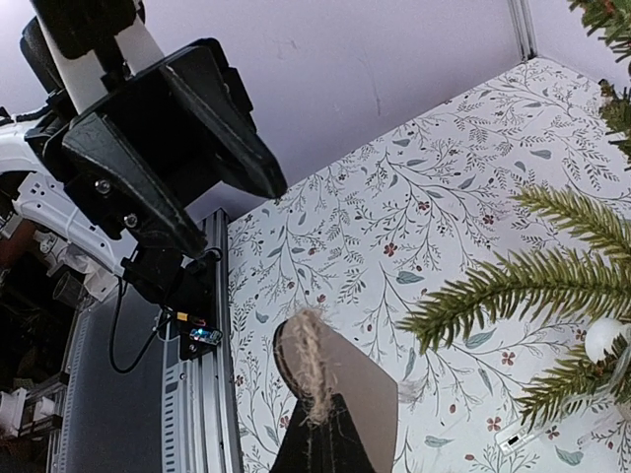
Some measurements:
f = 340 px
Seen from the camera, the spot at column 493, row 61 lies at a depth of 56 centimeters.
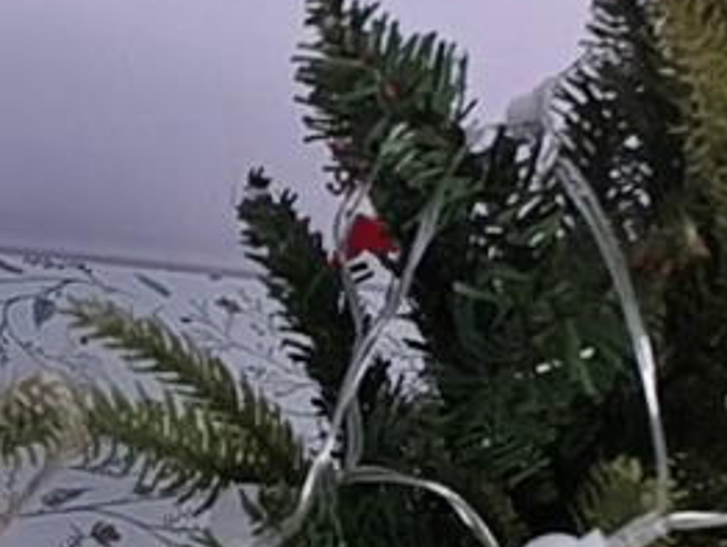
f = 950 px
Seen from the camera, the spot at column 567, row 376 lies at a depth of 17 centimeters.
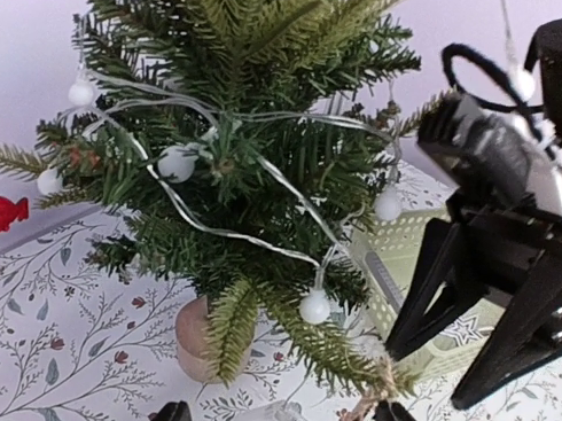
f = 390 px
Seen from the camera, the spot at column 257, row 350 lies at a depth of 40 centimeters.
